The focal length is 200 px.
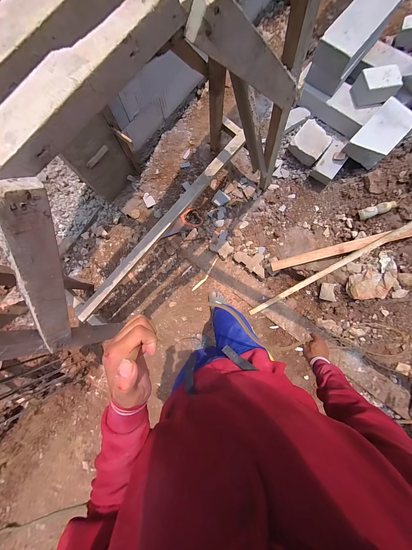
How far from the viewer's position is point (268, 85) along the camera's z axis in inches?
20.48

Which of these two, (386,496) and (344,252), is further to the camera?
(344,252)

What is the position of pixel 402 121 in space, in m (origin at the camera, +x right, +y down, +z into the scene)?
(1.051, -0.821, 1.072)

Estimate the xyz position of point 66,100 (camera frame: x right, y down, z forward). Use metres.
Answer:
(-0.180, -0.225, 0.259)

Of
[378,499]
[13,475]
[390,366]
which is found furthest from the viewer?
[13,475]

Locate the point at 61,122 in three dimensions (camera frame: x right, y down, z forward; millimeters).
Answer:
(-195, -205, 270)

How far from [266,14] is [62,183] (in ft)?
6.628

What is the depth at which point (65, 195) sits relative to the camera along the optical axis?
149.7cm

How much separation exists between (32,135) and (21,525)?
7.853 feet

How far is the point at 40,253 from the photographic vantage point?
0.361 m

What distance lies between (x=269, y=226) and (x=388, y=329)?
1046 mm

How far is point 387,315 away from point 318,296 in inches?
17.81

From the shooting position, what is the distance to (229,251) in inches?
57.45

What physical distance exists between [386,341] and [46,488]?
8.400 ft

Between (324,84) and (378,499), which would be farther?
(324,84)

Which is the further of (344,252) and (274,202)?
(274,202)

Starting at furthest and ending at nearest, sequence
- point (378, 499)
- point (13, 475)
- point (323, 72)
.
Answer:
1. point (13, 475)
2. point (323, 72)
3. point (378, 499)

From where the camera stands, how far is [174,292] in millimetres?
1460

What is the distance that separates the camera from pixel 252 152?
105.0cm

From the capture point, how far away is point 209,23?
0.998 feet

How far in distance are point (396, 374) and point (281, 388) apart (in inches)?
61.56

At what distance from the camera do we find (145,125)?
1.335 metres

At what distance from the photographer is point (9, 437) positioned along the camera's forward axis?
1.468 m
